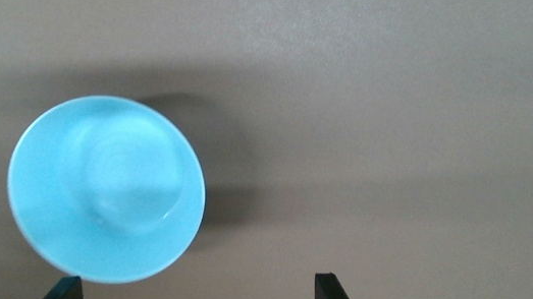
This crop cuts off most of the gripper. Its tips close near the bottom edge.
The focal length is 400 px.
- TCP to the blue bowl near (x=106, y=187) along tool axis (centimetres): 13
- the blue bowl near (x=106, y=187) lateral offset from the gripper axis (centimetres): left by 8
